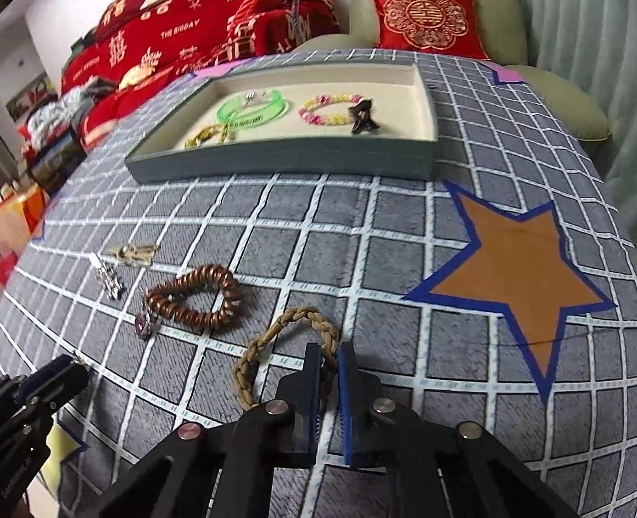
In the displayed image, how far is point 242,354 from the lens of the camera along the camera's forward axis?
0.460 feet

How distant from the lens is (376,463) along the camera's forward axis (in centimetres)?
5.7

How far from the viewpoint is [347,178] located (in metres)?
0.207

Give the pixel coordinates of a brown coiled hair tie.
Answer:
(197, 301)

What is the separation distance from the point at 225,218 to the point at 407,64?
29.3cm

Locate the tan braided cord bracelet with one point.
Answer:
(261, 349)

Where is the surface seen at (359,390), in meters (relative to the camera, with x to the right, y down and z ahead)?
(0.013, 0.041, 0.081)

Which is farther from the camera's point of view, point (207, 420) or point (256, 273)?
point (256, 273)

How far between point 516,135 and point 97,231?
463 mm

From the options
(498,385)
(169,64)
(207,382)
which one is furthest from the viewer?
(169,64)

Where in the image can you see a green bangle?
(252, 108)

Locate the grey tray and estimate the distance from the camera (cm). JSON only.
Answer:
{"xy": [288, 163], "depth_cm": 20.8}

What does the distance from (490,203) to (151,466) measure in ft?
0.758

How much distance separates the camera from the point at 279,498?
9.5 cm

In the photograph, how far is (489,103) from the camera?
0.919 feet

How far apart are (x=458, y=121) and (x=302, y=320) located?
0.260 meters

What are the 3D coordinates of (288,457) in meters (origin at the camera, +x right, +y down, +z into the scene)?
(-0.008, 0.049, 0.057)

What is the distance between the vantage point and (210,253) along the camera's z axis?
18.3 cm

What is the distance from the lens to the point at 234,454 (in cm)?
5.1

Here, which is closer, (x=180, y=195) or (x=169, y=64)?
(x=180, y=195)

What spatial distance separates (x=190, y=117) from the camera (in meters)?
0.316
